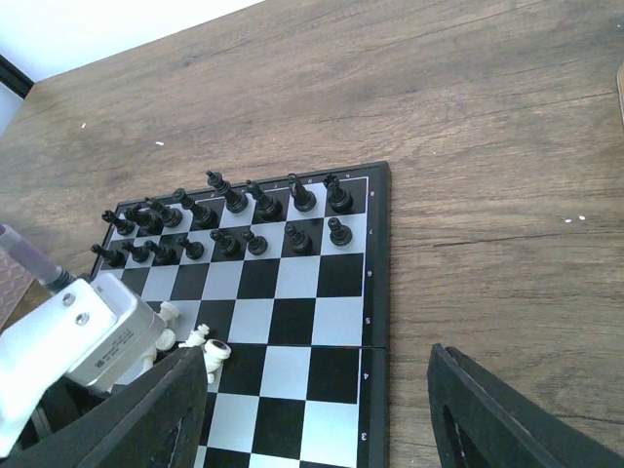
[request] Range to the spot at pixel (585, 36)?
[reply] approximately 11.8 inches
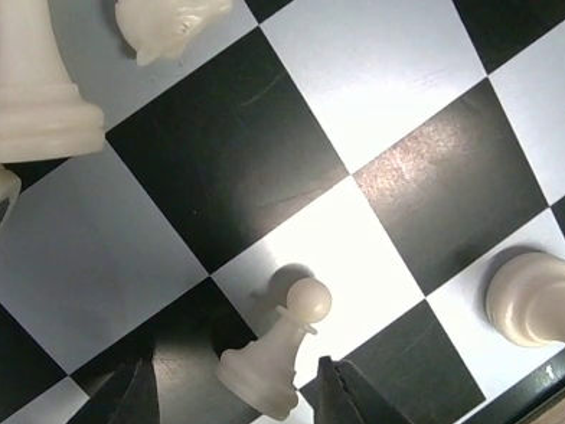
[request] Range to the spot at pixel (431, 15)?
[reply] approximately 4.0 inches
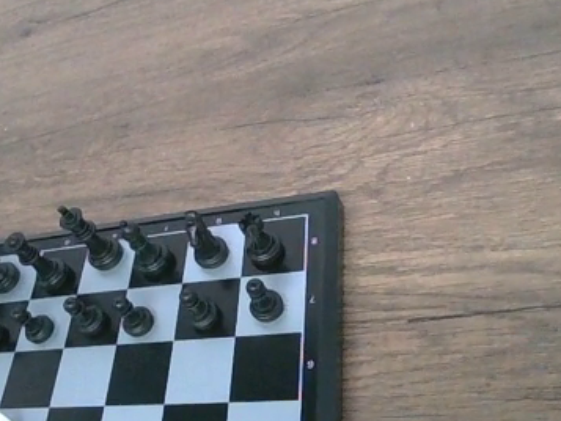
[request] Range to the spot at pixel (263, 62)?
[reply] approximately 16.4 inches
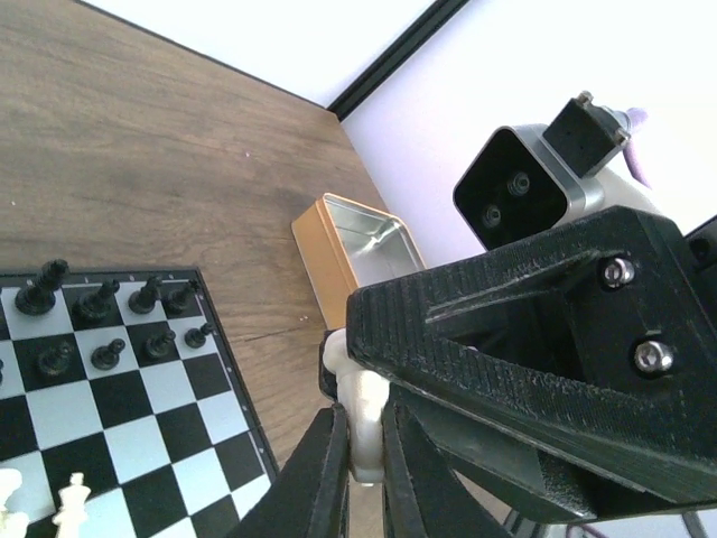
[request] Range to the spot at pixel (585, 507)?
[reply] approximately 4.4 inches
